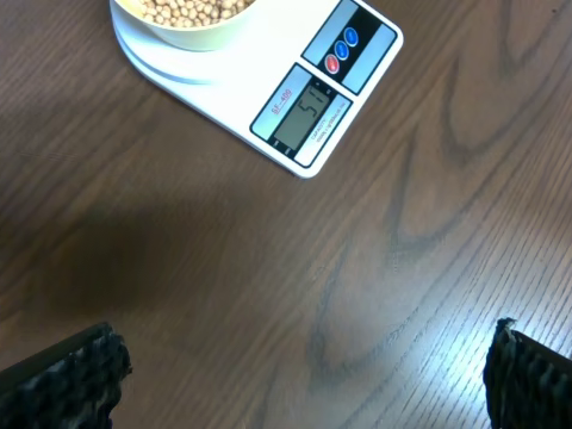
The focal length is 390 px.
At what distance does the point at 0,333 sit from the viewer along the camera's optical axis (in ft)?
0.967

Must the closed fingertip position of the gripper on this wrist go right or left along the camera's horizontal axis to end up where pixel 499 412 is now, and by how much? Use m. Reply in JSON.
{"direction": "right", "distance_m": 0.048}

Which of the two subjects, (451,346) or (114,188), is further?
(114,188)

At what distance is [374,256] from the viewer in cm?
30.0

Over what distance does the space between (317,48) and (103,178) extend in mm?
199

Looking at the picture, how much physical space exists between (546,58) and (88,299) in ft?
1.412

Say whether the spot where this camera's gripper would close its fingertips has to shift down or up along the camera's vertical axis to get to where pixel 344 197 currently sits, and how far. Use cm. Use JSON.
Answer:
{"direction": "up", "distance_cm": 4.8}

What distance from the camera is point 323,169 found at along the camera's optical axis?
1.024 feet

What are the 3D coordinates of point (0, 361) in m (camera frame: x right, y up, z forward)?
(-0.207, -0.107, 0.291)

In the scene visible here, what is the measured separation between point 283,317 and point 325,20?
0.238 meters

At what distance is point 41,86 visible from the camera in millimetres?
328

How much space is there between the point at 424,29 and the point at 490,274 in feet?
0.715

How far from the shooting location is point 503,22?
0.334 meters

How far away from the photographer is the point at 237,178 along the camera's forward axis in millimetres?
312

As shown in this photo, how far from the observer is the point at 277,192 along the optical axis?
1.016 ft

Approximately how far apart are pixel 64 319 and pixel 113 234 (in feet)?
0.234

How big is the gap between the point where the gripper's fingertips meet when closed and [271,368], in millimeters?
209

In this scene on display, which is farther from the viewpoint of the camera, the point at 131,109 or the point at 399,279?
the point at 131,109

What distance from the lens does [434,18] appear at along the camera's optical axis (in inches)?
13.18

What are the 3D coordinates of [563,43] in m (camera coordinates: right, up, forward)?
(0.249, 0.154, 0.330)

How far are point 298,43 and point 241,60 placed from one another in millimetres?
49

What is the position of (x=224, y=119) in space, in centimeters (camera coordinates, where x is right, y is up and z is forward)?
(-4.6, 7.2, 29.7)

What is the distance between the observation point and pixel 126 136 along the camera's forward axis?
31.9 centimetres

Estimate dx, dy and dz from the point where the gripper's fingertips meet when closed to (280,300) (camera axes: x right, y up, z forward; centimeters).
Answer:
(-0.9, -3.2, 20.0)
